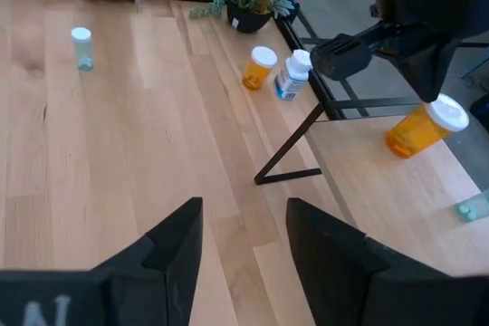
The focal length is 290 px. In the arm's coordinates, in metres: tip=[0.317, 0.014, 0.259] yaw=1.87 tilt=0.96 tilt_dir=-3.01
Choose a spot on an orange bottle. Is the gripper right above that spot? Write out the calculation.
Orange bottle: pixel (438, 119)
Where the gripper would land: (171, 304)
Offset right in the picture ≈ 0.229 m
Offset up in the picture ≈ 0.147 m
Picture right, in the arm's axes = (cos(yaw), sin(yaw)) = (cos(1.87), sin(1.87)) = (-0.295, 0.956)
Picture up, in the arm's axes = (-sin(yaw), cos(yaw)) = (-0.956, -0.295)
Move = offset right × picture right + offset up × picture up = 0.229 × (-0.295, 0.956) + 0.147 × (-0.956, -0.295) = (-0.208, 0.176) m
Goal = tip + move = (0.317, 0.014) + (-0.208, 0.176) = (0.109, 0.190) m
Length of the move = √((-0.208)² + 0.176²) = 0.272 m
Lined up (within 0.02 m)? 0.272 ≥ 0.02, so no
